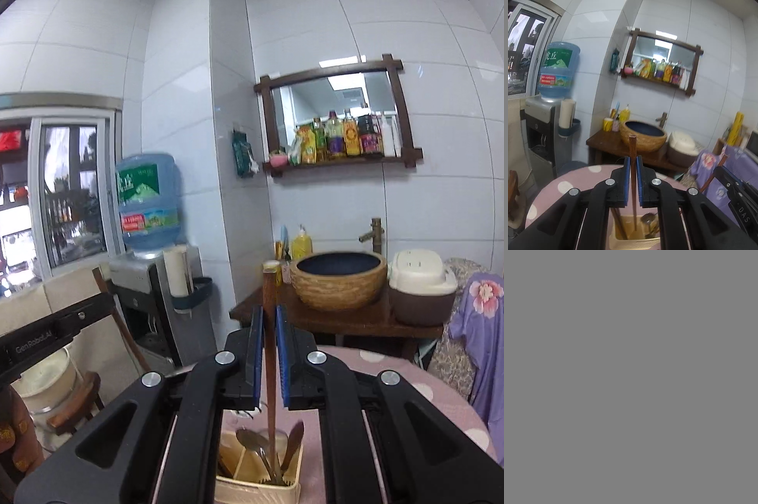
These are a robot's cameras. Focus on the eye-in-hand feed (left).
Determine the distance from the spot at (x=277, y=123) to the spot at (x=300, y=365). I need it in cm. About 124.9 cm.
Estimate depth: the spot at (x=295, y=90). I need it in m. It's about 1.009 m away.
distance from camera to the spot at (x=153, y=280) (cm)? Looks like 80.0 cm.
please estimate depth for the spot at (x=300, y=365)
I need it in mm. Looks like 77 mm.
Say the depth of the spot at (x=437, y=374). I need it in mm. The depth is 532 mm.
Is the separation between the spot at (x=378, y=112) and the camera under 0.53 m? nope
